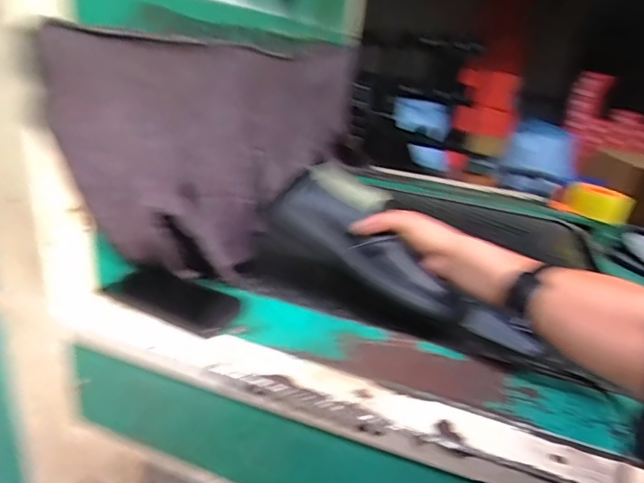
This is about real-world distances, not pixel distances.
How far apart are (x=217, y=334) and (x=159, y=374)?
71 millimetres

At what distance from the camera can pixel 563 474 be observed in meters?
0.38

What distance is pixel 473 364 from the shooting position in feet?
1.63

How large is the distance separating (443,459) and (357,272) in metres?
0.23

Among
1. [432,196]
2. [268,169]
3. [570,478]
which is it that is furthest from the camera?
[432,196]

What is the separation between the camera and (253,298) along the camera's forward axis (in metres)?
0.56

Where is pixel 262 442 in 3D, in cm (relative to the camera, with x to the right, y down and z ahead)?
(-6.1, 20.6, 46.6)

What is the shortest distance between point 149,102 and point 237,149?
0.702ft

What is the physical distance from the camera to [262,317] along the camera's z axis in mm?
529

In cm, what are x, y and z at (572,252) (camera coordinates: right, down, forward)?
(57.8, 2.5, 105.0)

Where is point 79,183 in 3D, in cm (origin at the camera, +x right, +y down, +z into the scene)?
(-25.9, -6.2, 48.5)

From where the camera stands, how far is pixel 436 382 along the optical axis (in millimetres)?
462

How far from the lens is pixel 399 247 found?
0.56 metres

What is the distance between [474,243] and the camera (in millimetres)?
535

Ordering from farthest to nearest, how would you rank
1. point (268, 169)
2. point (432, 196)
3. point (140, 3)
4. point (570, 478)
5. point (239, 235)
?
point (432, 196) > point (268, 169) > point (239, 235) > point (140, 3) > point (570, 478)

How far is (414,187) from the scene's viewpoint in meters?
1.25

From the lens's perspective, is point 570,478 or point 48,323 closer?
point 570,478

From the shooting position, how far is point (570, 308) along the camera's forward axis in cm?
44.3

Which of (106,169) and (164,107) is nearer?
(106,169)

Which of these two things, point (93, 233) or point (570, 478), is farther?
point (93, 233)

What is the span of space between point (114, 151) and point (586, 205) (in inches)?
44.72

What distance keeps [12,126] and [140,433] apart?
0.36 m

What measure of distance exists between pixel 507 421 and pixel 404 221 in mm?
242
